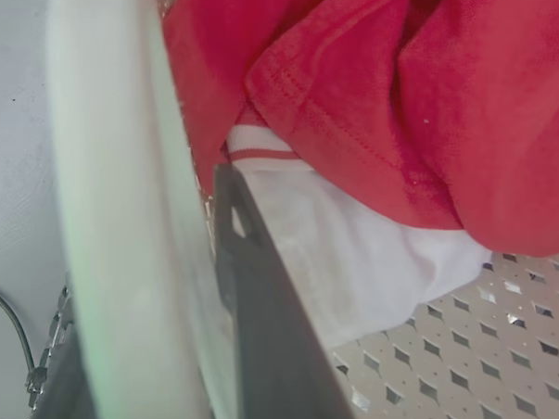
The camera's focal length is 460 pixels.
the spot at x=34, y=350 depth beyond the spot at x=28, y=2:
11.0 centimeters
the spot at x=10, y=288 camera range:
38.2 centimeters
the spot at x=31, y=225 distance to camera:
36.6 centimeters
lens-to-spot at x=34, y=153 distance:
34.4 centimeters
